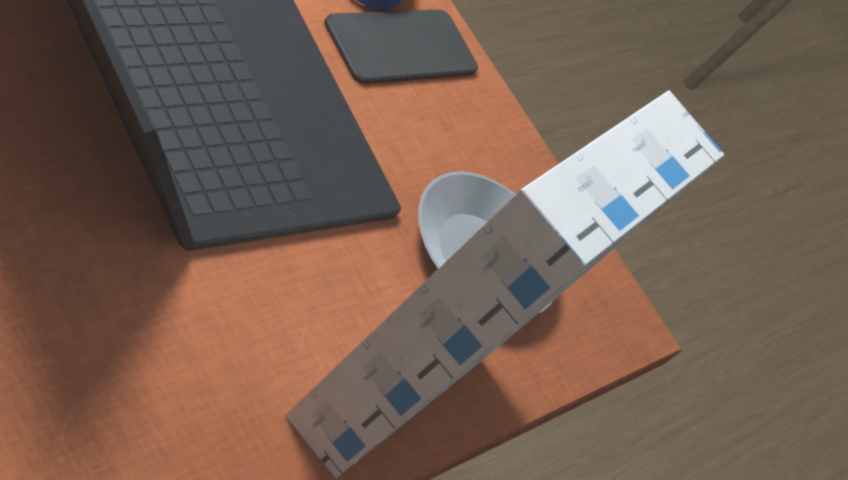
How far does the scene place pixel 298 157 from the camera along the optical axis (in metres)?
1.163

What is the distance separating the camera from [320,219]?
1.140 m

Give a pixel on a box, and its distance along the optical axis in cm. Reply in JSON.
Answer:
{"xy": [504, 278], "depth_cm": 87.5}

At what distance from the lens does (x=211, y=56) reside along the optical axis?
1169 mm

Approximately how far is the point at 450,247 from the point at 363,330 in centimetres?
13.3

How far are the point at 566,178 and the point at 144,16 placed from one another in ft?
1.427

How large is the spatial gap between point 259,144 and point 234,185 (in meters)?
0.052

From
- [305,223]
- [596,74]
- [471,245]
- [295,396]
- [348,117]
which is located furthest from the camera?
[596,74]

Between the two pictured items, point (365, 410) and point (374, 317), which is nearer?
point (365, 410)

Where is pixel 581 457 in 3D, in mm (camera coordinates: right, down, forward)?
(251, 347, 2368)

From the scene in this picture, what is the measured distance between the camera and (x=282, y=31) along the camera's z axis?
1.233 m

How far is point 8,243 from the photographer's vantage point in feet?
3.238

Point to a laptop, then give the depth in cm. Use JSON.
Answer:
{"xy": [235, 118], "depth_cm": 114.7}

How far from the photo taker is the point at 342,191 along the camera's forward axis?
3.836 ft

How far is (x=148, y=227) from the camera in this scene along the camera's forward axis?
105.9 centimetres

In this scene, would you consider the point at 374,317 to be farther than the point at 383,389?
Yes

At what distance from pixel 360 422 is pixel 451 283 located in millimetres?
146

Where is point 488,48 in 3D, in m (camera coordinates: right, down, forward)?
(0.123, -0.365, 2.826)

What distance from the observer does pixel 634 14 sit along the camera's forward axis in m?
3.180
